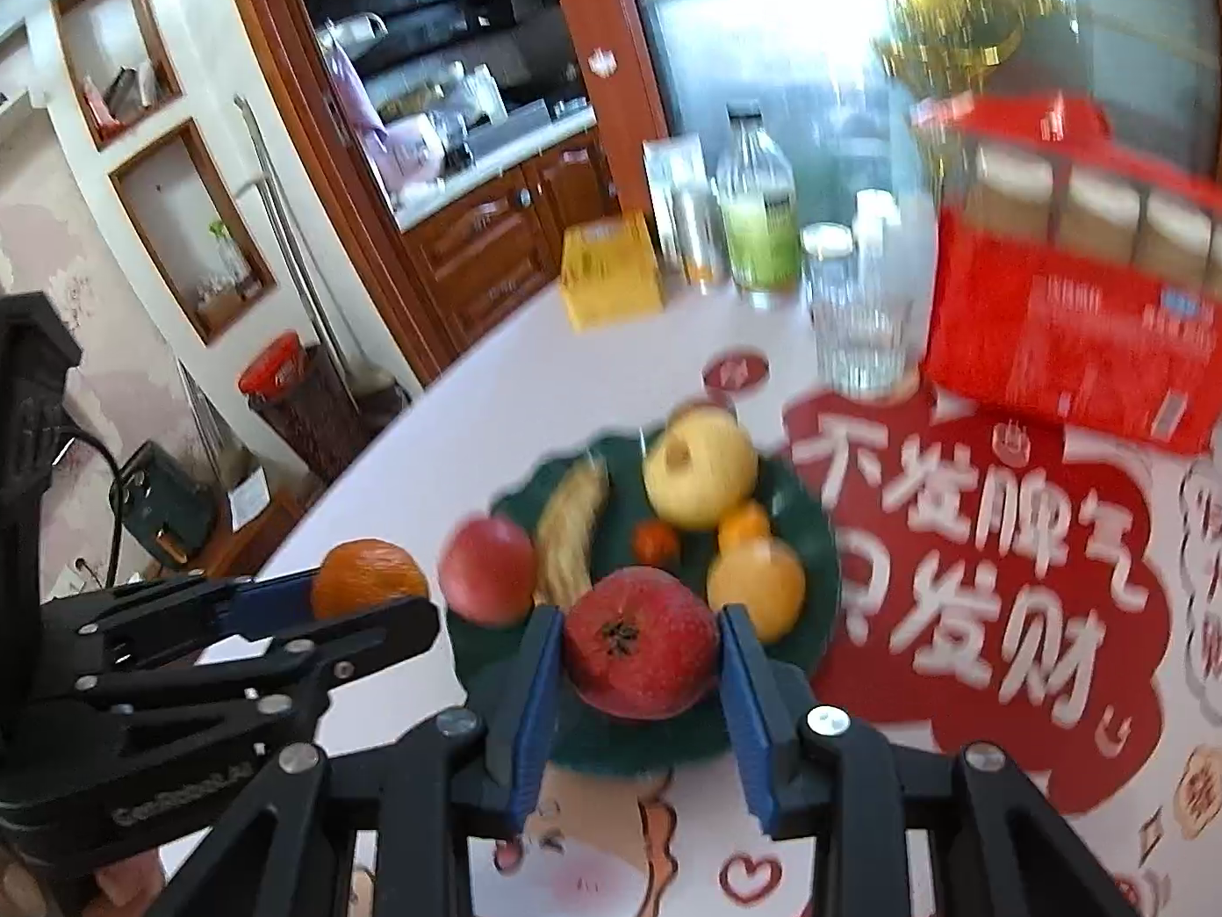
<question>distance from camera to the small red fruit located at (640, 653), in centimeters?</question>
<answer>10.3cm</answer>
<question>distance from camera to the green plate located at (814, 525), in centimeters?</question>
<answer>30.8cm</answer>
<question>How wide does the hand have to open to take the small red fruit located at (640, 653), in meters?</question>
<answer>0.032m</answer>
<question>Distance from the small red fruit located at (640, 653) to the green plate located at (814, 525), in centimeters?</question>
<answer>23.0cm</answer>
